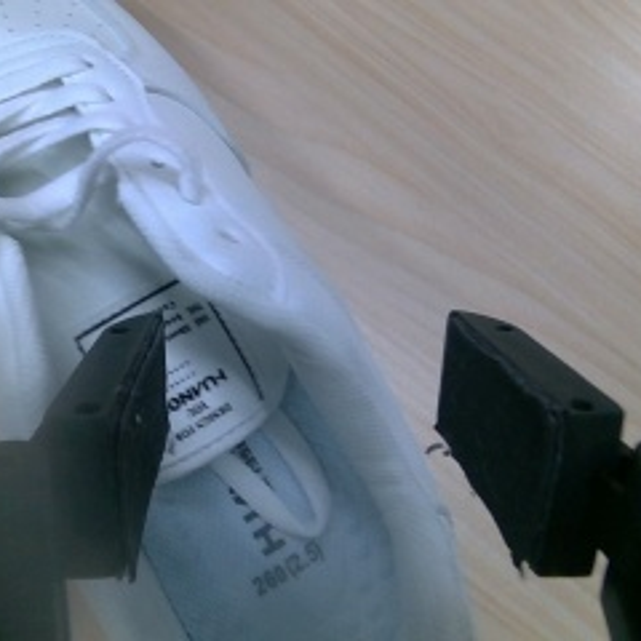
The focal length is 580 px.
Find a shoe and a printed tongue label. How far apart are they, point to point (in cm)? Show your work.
Shoe: at (97, 220), depth ≈ 14.2 cm
Printed tongue label: at (228, 369), depth ≈ 14.7 cm
Difference across the image ≈ 4.9 cm
Depth difference = 14.7 − 14.2 = 0.5 cm
Distance = √(difference across the image² + depth difference²) = √(4.9² + 0.5²) = 4.9 cm
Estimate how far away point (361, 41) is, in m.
0.244
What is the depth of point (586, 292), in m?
0.223
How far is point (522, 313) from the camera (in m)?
0.221
